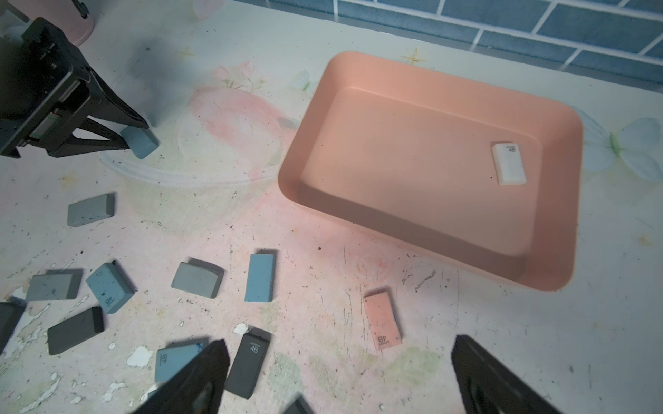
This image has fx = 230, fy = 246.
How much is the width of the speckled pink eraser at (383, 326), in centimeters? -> 2.4
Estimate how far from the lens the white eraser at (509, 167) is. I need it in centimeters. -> 25.9
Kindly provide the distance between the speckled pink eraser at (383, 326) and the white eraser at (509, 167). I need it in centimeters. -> 21.4
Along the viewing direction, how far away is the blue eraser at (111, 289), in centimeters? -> 23.9
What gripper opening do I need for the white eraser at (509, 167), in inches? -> 1.1
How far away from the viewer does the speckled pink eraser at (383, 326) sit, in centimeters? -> 21.7
